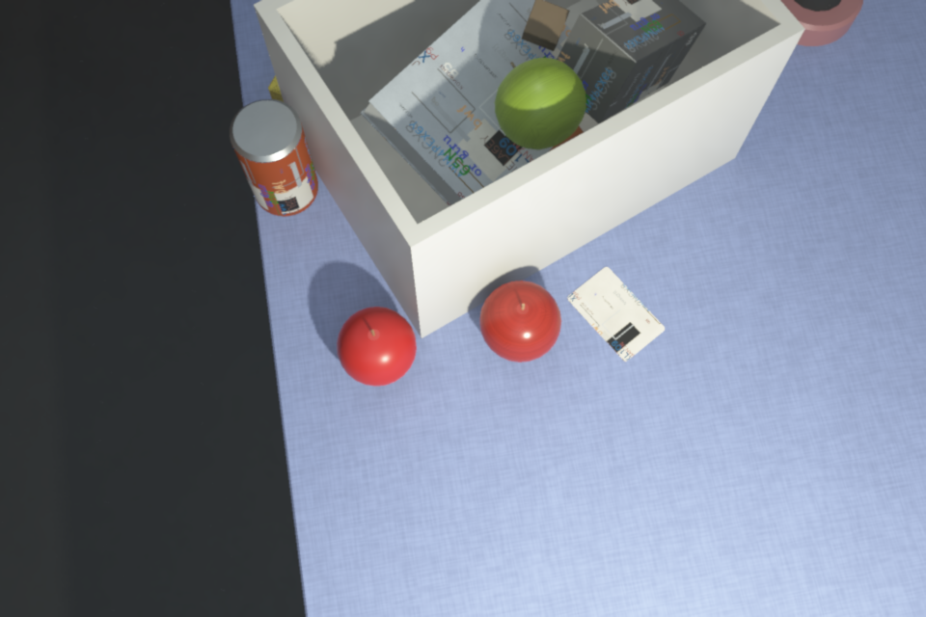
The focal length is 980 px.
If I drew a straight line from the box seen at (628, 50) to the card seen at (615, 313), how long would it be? Somewhere around 25.9 centimetres.
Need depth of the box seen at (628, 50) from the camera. Around 83.0 centimetres.
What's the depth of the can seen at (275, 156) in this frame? Estimated at 88.2 centimetres.
